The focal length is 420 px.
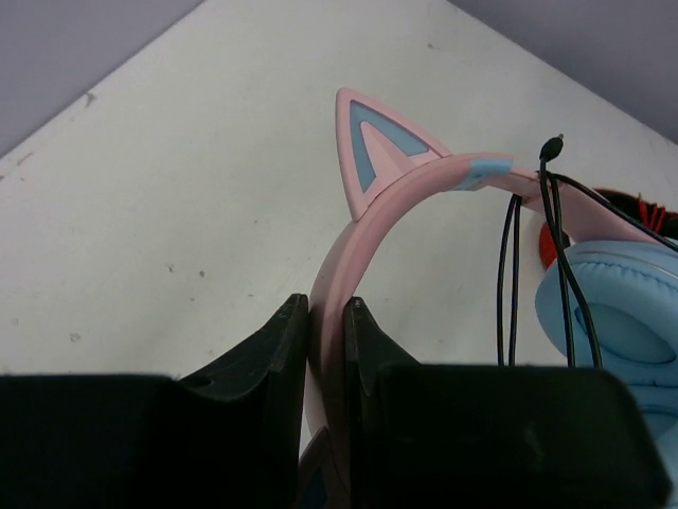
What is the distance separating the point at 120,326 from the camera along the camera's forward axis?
332 millimetres

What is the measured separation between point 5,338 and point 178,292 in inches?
4.99

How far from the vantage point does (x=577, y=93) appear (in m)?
0.58

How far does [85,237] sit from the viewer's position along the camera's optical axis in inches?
13.77

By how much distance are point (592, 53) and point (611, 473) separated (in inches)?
27.68

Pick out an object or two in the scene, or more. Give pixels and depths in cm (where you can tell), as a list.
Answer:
- cat ear (375, 144): 15.3 cm
- blue earcup (619, 313): 19.3 cm
- pink headband (366, 228): 14.0 cm
- cable (516, 276)

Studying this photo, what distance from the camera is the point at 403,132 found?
0.16 metres

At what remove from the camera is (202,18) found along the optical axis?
0.47 m

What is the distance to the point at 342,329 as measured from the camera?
13.1 cm

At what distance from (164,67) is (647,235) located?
1.473 ft

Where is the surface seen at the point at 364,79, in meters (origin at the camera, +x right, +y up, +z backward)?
(0.028, 0.216, -0.493)

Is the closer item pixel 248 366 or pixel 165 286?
pixel 248 366

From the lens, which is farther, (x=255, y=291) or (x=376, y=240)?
(x=255, y=291)

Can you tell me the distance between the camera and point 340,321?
13.1 cm

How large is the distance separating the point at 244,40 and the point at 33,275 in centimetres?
32.7

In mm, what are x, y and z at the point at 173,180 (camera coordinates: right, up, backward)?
(-158, 74, -387)

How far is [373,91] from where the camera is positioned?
0.49m

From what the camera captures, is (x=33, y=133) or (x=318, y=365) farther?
(x=33, y=133)
